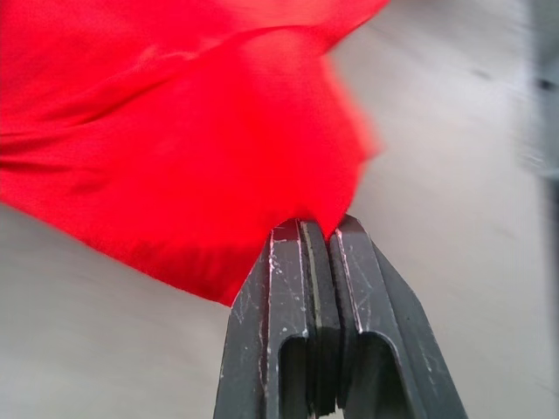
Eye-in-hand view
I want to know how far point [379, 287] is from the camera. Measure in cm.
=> 6.3
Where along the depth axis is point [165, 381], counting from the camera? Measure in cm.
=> 10.2
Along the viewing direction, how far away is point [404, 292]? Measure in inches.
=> 2.5
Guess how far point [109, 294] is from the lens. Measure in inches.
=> 4.2
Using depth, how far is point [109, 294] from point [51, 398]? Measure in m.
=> 0.030
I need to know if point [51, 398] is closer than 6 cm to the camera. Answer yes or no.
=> no
